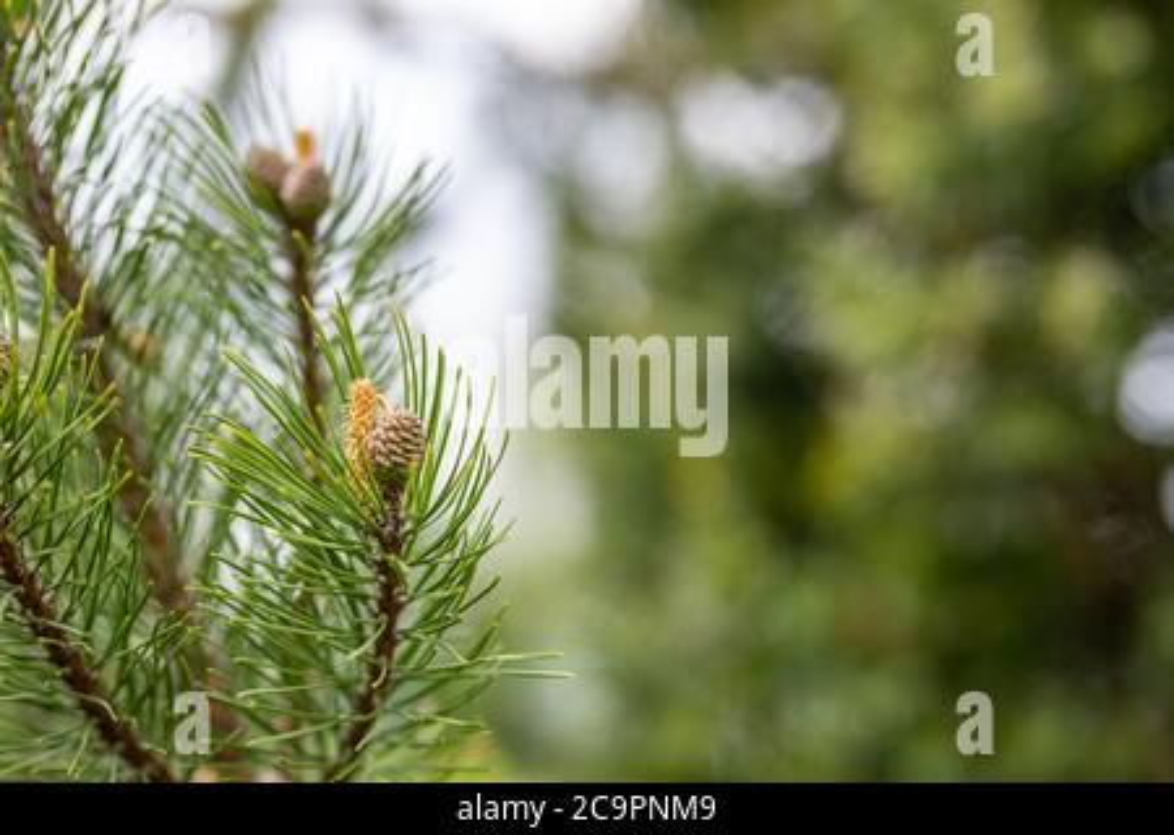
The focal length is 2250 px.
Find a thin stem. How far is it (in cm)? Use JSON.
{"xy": [382, 643], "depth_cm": 50.8}
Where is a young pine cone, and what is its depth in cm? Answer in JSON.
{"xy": [306, 181], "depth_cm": 57.0}
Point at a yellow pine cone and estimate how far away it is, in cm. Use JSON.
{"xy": [361, 424], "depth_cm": 47.1}
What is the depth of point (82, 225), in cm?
56.8
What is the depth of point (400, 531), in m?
0.484
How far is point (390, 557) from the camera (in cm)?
47.9
